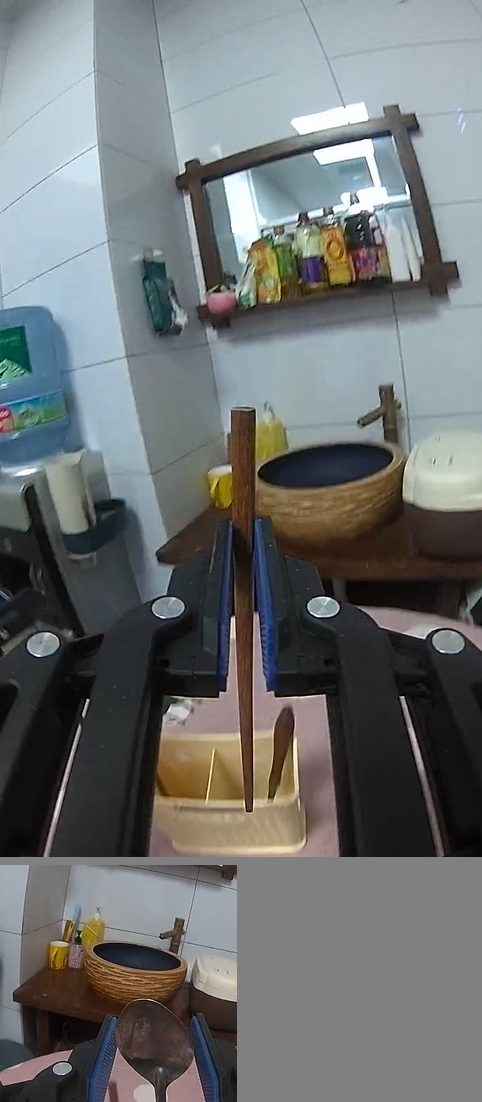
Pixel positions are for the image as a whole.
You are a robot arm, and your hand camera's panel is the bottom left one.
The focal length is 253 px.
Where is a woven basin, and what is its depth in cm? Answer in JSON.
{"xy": [136, 973], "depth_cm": 77.4}
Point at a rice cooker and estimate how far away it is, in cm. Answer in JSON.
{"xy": [220, 985], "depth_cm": 73.3}
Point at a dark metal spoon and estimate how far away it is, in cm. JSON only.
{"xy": [154, 1047], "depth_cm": 11.7}
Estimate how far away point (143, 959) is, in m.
1.067
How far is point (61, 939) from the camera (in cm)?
112.4
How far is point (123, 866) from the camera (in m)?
1.105
